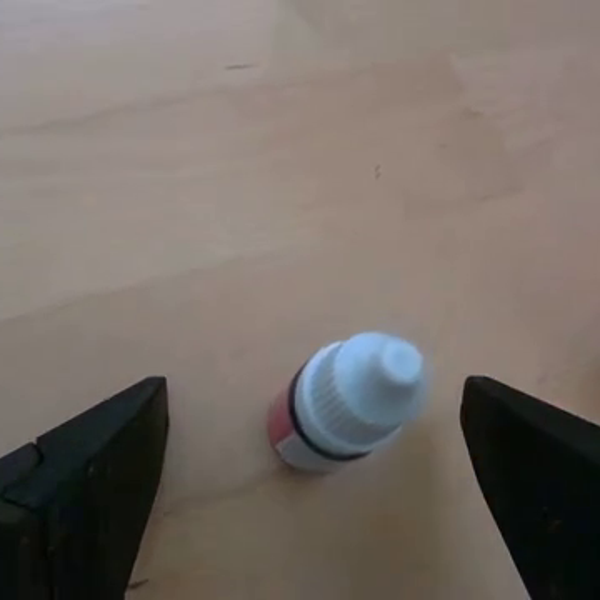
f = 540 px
Relative to the gripper, how far over to the left or right is the tiny whitish food coloring bottle at pixel 352,397? [millimeters] right 5
